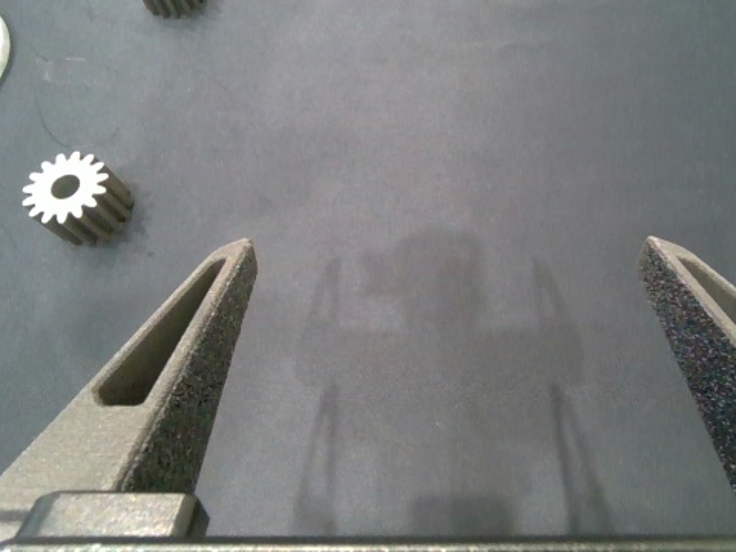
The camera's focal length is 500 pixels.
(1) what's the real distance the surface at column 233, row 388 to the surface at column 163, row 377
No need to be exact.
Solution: 16cm
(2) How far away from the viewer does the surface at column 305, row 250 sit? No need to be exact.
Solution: 26cm
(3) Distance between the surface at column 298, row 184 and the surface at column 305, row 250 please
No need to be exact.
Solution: 4cm
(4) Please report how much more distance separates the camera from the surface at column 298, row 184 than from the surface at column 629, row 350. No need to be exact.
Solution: 5cm
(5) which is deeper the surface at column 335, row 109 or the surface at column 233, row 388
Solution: The surface at column 335, row 109
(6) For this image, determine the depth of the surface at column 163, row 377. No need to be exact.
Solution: 8cm
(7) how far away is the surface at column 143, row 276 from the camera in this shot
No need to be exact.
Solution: 26cm
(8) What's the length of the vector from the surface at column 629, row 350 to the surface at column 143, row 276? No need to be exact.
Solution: 24cm
